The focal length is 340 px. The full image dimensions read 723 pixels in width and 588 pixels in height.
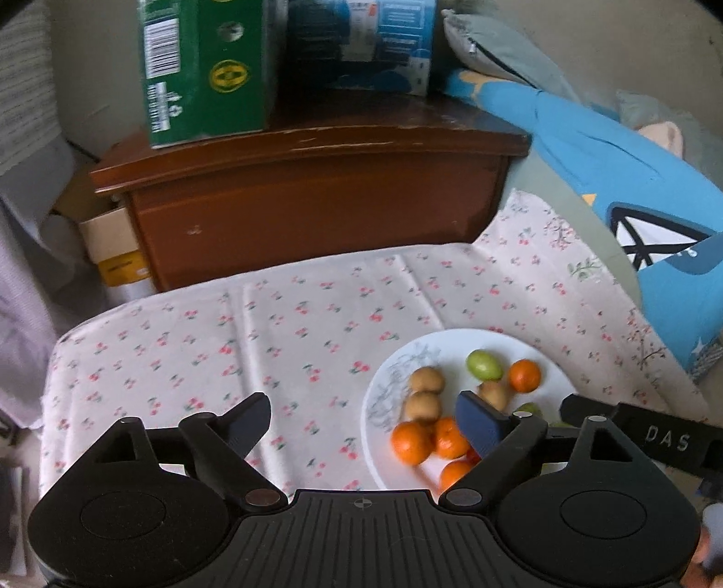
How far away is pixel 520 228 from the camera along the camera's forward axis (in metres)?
0.40

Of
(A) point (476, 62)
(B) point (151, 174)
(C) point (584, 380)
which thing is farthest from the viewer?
(A) point (476, 62)

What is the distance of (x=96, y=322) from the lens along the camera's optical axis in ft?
1.05

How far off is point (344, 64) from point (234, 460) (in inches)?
22.34

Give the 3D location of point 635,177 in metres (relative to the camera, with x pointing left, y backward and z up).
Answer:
(-0.258, -0.235, 0.115)

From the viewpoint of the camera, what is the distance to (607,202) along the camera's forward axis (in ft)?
0.90

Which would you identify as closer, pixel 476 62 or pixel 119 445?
pixel 119 445

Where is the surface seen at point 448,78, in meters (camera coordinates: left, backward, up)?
(-0.150, -0.500, 0.378)

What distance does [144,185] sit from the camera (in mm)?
273

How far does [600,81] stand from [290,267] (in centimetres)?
103.0

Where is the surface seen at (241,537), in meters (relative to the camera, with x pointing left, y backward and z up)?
(0.021, -0.046, -0.041)

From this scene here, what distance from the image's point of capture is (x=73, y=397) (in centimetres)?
24.8

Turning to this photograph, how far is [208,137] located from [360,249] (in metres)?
0.23

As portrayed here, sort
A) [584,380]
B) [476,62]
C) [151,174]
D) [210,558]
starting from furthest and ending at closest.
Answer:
[476,62], [584,380], [151,174], [210,558]

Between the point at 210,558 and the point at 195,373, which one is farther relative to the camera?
the point at 195,373

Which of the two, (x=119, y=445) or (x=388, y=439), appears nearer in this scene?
(x=119, y=445)

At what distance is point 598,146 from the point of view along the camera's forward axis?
0.27 metres

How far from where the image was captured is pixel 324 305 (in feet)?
1.18

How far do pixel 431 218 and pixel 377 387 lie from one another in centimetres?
24.2

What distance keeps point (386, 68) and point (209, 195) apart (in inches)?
13.87

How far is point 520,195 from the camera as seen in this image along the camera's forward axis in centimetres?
38.8

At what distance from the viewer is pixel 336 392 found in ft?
0.94

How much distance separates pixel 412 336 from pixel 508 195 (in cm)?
24.6
